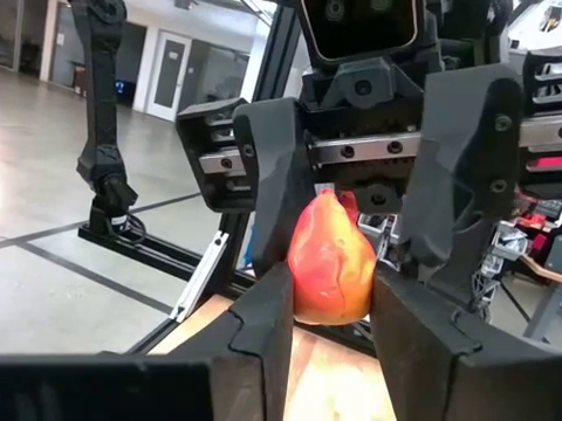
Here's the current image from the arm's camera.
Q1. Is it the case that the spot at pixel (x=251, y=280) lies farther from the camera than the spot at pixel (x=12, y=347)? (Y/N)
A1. N

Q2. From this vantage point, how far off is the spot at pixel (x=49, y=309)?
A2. I'd estimate 1.74 m.

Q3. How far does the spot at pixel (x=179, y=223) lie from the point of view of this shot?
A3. 3.12 m from the camera.

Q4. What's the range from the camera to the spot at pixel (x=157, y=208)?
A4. Looks like 3.30 m.

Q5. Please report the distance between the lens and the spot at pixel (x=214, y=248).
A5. Around 0.59 m.

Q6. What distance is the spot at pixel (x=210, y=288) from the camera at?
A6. Its depth is about 0.61 m.

